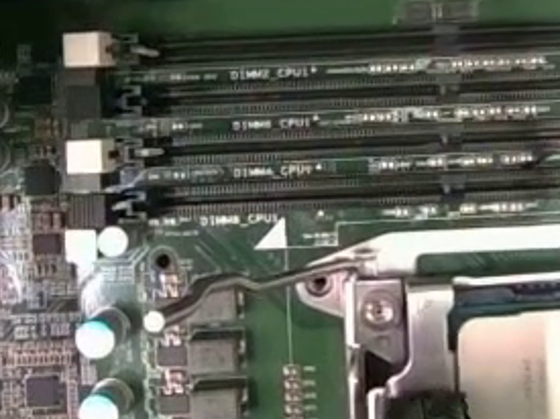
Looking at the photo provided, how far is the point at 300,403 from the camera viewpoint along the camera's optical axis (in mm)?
177

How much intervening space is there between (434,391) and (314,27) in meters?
0.08

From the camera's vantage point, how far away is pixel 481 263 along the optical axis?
0.552 feet

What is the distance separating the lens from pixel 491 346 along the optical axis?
0.16 m

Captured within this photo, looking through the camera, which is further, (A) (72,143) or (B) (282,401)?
(B) (282,401)

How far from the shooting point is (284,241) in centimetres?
17.4

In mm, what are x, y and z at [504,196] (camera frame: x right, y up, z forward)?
(47, 3, 167)

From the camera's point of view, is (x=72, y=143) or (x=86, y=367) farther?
(x=86, y=367)

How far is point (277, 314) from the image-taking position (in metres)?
0.18

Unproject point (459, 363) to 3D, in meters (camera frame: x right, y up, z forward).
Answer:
(0.037, -0.031, 0.166)

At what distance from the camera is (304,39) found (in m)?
0.17

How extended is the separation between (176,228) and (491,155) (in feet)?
0.22

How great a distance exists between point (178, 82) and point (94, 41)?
0.02 m

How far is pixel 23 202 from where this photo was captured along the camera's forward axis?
0.18 meters

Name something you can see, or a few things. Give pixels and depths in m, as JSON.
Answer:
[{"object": "cpu", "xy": [558, 387], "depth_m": 0.164}]

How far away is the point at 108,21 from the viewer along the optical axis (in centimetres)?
17.2

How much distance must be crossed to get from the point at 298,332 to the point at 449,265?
35mm
